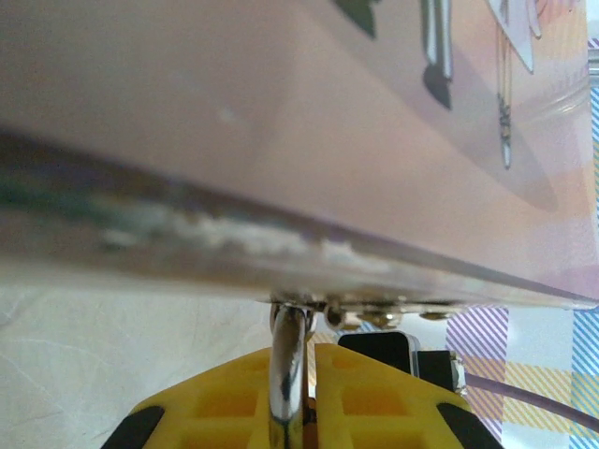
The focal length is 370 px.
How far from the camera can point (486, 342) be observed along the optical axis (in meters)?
0.564

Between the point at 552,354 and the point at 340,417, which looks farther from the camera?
the point at 552,354

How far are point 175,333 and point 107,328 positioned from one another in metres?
0.073

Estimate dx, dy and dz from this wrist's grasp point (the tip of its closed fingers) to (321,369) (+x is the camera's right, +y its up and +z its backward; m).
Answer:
(0.005, 0.006, 0.018)

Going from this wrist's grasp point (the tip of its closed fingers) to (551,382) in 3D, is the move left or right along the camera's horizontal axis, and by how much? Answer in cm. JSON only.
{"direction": "right", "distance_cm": 38.1}

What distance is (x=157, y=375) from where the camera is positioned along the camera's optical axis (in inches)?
9.39

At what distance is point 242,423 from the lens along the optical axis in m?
0.058

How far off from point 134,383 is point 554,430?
604 millimetres

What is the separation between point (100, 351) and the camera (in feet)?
0.603

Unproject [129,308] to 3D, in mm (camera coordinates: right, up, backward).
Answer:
(-91, -46, -203)

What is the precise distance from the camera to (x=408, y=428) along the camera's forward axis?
0.188 feet

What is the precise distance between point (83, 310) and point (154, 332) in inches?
2.63

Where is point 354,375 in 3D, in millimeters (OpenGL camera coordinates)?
(12, -30, -73)

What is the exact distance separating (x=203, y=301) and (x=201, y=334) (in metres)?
0.027

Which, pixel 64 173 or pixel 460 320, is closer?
pixel 64 173

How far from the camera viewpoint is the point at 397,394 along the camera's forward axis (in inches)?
2.60

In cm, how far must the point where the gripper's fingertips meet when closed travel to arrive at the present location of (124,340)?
14.7

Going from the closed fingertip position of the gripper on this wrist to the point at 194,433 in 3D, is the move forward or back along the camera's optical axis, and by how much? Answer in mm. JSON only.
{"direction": "back", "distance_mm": 36}

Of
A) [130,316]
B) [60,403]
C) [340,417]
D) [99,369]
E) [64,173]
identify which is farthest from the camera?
[130,316]

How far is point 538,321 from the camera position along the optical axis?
553 millimetres

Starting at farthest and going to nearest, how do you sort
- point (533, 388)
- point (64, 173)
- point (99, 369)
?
point (533, 388) → point (99, 369) → point (64, 173)

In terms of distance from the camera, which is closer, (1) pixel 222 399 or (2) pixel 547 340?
(1) pixel 222 399

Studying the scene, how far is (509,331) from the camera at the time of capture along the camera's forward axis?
22.02 inches

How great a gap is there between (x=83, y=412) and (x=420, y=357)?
0.171m

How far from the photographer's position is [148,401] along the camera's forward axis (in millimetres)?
64

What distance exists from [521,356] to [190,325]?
0.519 m

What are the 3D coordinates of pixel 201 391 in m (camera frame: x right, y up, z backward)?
(-0.017, -0.030, -0.067)
